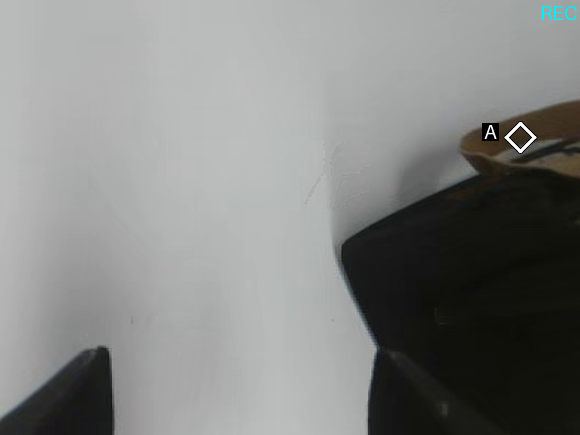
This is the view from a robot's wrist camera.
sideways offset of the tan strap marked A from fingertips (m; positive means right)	0.20
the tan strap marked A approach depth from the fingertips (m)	0.28
